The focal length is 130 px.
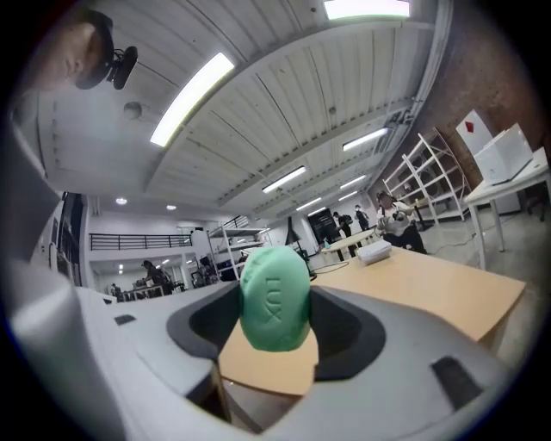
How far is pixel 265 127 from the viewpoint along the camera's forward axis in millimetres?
1925

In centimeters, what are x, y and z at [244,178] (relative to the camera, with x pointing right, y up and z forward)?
(-75.6, 100.5, 314.1)

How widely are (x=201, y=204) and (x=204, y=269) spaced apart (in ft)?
11.477

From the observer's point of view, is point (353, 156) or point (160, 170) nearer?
point (160, 170)

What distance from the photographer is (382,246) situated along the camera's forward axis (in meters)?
0.624

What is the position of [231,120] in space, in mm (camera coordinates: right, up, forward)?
(-633, 1451, 1591)

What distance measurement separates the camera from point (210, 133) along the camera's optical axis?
1663 millimetres

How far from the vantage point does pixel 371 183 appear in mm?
4782

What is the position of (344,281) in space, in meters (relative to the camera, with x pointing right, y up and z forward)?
(0.387, -0.343, 0.620)

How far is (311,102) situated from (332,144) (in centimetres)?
150.4

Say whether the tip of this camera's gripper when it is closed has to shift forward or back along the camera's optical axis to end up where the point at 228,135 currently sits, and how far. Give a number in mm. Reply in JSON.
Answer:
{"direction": "forward", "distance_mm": 1734}

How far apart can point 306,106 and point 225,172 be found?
2.060m

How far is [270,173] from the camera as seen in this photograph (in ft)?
9.665

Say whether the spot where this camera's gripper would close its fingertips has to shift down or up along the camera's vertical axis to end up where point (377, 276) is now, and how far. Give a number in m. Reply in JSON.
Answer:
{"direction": "down", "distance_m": 0.218}

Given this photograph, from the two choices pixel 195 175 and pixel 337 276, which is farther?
pixel 195 175

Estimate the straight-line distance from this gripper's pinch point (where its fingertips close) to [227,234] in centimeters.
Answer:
343.3

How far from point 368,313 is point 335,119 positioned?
3123 mm

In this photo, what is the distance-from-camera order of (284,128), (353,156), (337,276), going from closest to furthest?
(337,276) < (284,128) < (353,156)

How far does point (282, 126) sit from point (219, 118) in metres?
1.069

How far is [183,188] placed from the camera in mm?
2574

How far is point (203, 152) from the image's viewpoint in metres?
1.944

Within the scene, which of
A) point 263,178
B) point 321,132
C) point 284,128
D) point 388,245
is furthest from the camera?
point 263,178

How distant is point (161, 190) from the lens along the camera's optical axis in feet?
7.426

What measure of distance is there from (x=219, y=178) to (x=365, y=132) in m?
3.855

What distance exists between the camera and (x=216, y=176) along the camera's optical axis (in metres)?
2.668

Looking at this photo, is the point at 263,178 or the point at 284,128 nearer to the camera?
the point at 284,128

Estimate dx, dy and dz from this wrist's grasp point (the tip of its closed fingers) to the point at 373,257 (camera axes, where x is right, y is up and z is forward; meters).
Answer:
(0.585, -0.172, 0.528)
